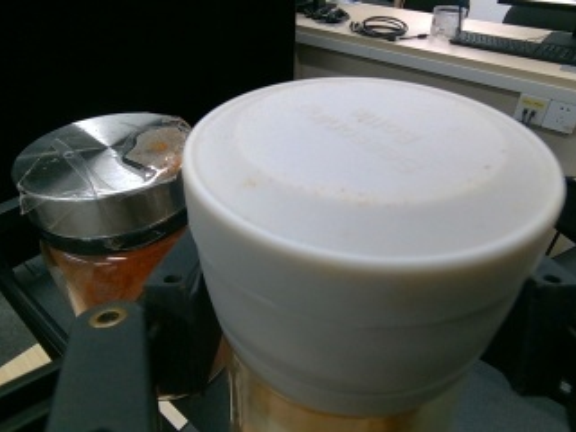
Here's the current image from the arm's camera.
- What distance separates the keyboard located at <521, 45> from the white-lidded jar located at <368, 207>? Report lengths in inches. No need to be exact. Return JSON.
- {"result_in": 64}
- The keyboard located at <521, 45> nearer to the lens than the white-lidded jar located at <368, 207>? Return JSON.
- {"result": false}
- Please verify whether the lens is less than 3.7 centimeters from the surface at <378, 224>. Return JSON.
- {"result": false}
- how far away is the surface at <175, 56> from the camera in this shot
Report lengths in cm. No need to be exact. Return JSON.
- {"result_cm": 108}
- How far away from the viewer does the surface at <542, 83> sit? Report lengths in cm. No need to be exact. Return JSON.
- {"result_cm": 117}
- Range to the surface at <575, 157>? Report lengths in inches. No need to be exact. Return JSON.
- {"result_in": 49}
